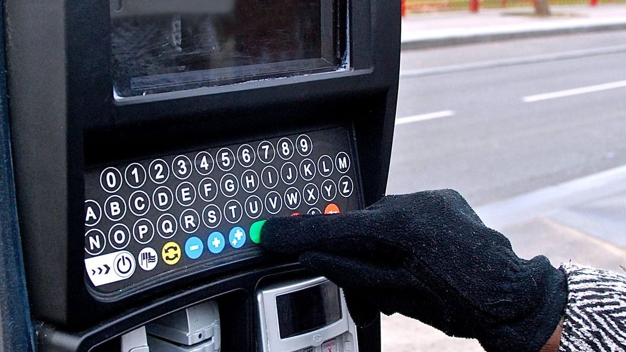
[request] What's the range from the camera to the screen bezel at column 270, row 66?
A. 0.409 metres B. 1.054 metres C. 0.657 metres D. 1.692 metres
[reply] B
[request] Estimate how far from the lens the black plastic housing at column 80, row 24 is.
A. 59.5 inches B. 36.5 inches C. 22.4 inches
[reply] B
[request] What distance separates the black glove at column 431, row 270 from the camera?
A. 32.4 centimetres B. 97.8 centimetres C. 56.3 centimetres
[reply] B
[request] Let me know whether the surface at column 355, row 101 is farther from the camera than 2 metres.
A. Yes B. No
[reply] B
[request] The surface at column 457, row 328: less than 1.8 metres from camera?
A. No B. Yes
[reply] B
